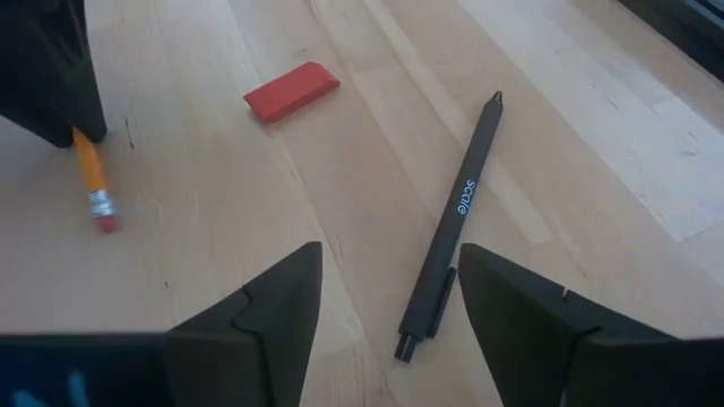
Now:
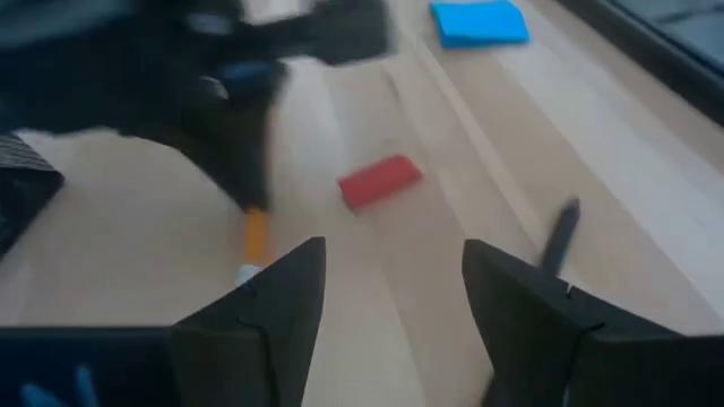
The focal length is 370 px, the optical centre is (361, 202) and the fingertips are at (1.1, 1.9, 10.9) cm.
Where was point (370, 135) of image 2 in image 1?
[279, 43]
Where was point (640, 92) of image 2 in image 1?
out of view
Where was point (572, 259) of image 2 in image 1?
[498, 152]
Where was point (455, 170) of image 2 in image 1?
[374, 74]
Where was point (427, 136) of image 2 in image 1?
[341, 39]
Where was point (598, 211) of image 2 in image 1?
[522, 104]
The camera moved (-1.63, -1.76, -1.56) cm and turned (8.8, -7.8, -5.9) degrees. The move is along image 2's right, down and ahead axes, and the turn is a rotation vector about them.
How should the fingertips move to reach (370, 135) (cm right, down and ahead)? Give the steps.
Same point in image 1: (279, 43)
Lens distortion: small
Corrected for the turn = (279, 43) rotated by (-8.8, 7.8, 5.9) degrees = (346, 104)
Shift in y = 104 - 135 = -31 px
Pixels from centre = 104 - 202 = -98 px
Depth = (focal length · move down - pixels from centre · move ahead) / shift = (370 · (-1.76) - (-98) · (-1.56)) / (-31) = (-651.2 - 152.88) / (-31) = -804.08 / (-31) = 25.9 cm
Right of the camera = (x - centre x) · depth / focal length = (370 - 361) · 25.9 / 370 = 0.6 cm
Down from the camera = (y - centre y) · depth / focal length = (135 - 202) · 25.9 / 370 = -4.7 cm
Offset = (right, down, depth) - fingertips = (0.6, -4.7, 25.9) - (1.1, 1.9, 10.9) = (-0.5, -6.6, 15.0) cm
Between the fingers? no
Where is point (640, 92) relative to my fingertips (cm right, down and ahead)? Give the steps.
Same point in image 1: out of view, so can't triangulate
Depth ≈ 26.4 cm
Right of the camera ≈ 20.2 cm
Down from the camera ≈ -8.0 cm
Offset = (right, down, depth) - fingertips = (20.2, -8.0, 26.4) - (1.1, 1.9, 10.9) = (19.1, -9.9, 15.5) cm
Between the fingers? no
